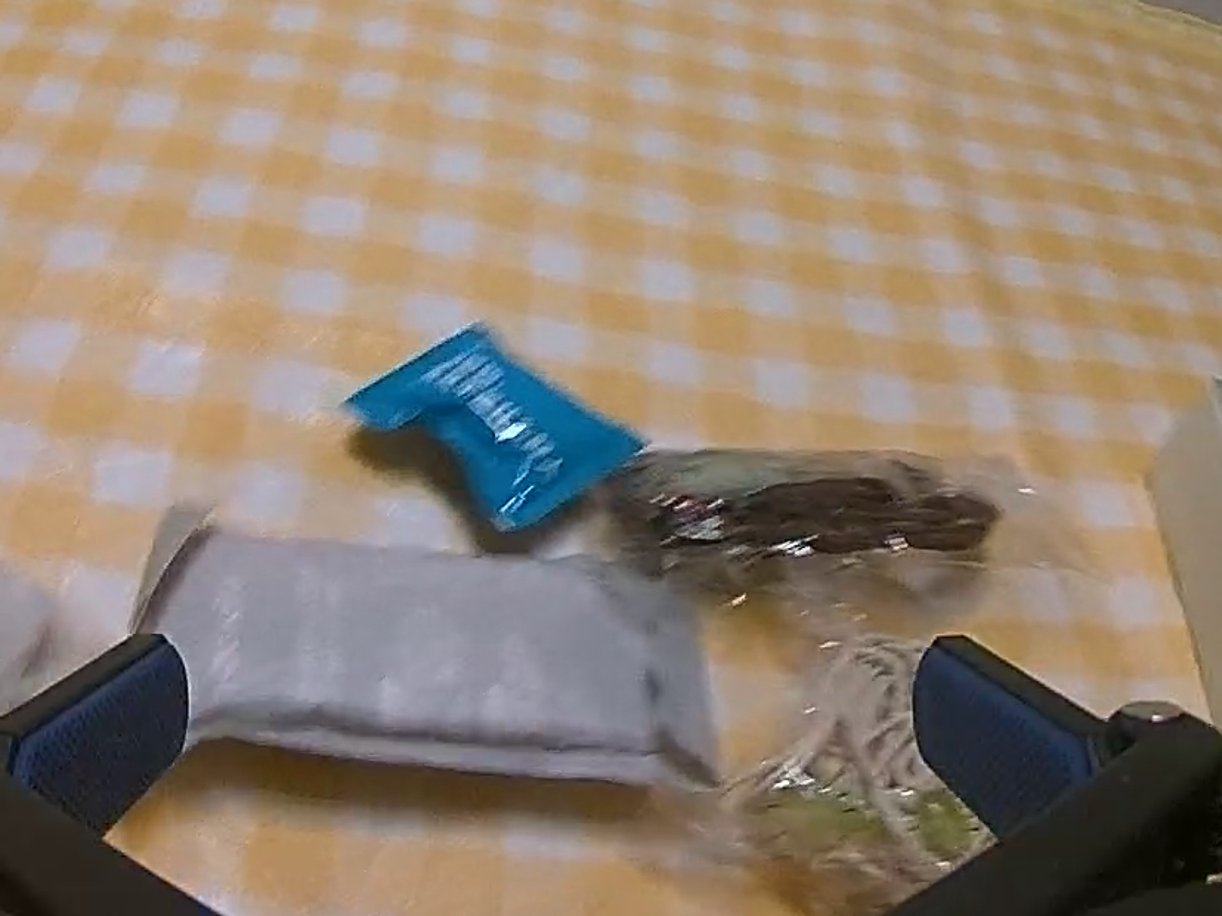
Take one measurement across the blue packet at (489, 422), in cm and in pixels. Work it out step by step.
Physical span ≈ 6.3 cm
Edges: (408, 360), (583, 496)
Apparent span = √((583 - 408)² + (496 - 360)²) = 222 px
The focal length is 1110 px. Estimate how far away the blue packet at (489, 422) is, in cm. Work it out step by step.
Distance from the camera = focal length × physical span / apparent span = 1110 × 6.3 / 222 = 31.5 cm
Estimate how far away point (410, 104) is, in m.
0.42
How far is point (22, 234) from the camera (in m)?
0.33
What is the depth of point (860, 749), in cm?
24.3
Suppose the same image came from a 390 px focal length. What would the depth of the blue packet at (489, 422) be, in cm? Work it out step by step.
Distance from the camera = focal length × physical span / apparent span = 390 × 6.3 / 222 = 11.1 cm
